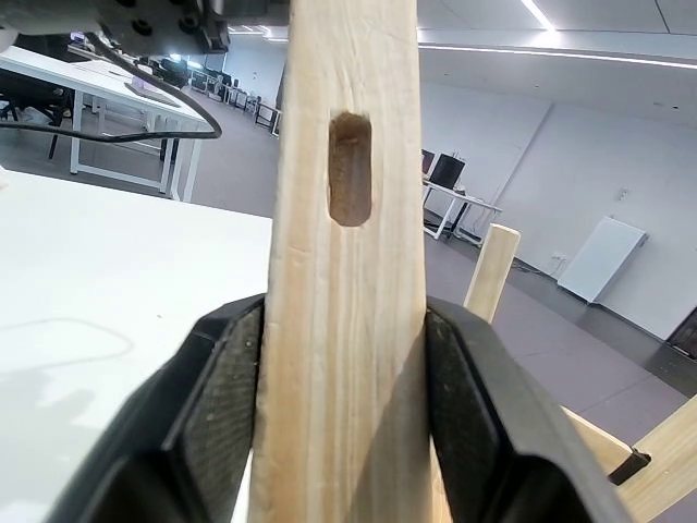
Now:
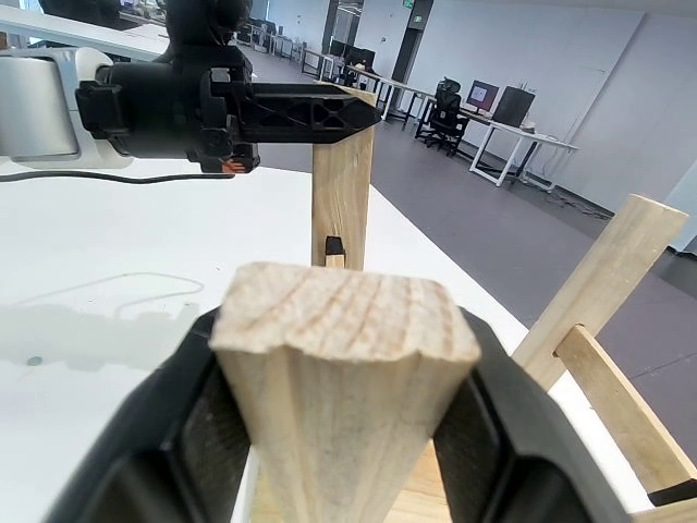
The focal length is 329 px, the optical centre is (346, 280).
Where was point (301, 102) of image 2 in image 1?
moved
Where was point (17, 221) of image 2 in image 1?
out of view
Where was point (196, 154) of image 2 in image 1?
moved
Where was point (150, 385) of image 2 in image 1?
on the gripper
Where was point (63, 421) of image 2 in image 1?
out of view
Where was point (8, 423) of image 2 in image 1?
out of view
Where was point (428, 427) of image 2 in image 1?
on the gripper
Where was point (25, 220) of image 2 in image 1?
out of view
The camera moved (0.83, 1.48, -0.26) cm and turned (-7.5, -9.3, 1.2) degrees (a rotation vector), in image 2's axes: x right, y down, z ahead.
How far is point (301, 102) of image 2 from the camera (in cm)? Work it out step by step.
Same point in image 1: it moved, so can't triangulate
Estimated depth ≈ 16.9 cm
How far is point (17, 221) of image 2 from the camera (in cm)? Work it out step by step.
Same point in image 1: out of view, so can't triangulate
Estimated depth ≈ 35.9 cm
